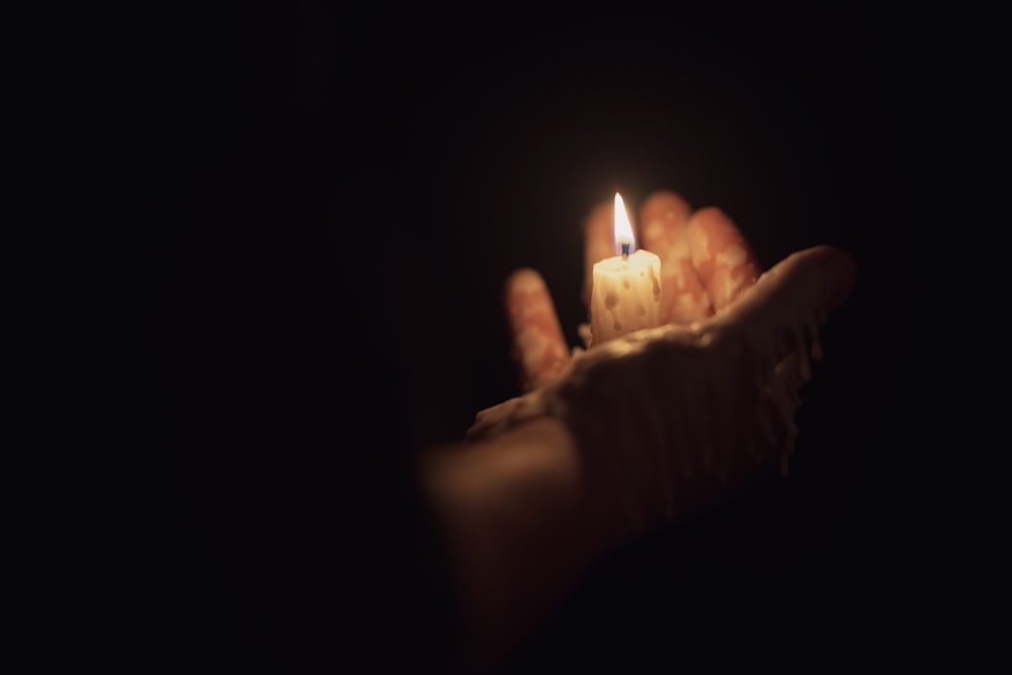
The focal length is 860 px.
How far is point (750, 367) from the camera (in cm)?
23.7
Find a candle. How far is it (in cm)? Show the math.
Location: (624, 285)
Endpoints: (618, 336), (620, 196)
Span in pixels = sqrt((620 - 618)^2 + (336 - 196)^2) = 140 px
True span ≈ 4.3 cm
Depth = focal length * true span / span in pixels = 860 * 4.3 / 140 = 26.4 cm
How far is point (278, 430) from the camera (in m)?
0.198
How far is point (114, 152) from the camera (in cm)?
19.8
